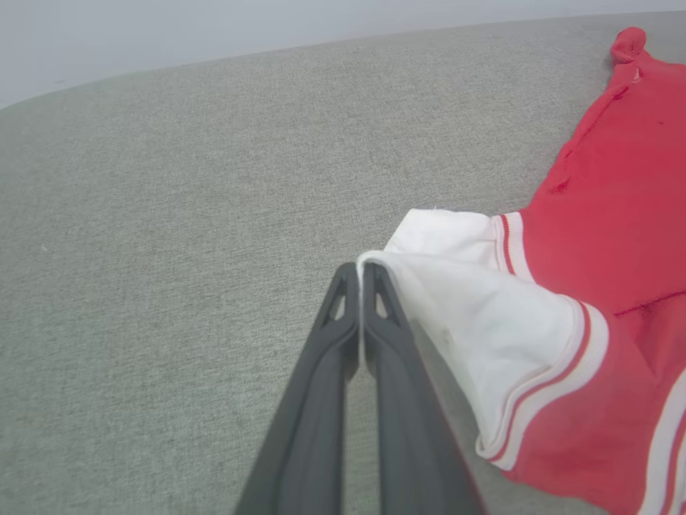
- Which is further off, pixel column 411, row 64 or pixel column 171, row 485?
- pixel column 411, row 64
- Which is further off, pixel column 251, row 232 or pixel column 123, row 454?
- pixel column 251, row 232
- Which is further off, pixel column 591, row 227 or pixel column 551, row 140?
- pixel column 551, row 140
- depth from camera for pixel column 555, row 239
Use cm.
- 18.8 cm
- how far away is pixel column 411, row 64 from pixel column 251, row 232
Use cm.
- 23.4 cm
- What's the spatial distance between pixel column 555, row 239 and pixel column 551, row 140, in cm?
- 10.0 cm
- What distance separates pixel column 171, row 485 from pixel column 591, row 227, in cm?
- 25.2 cm
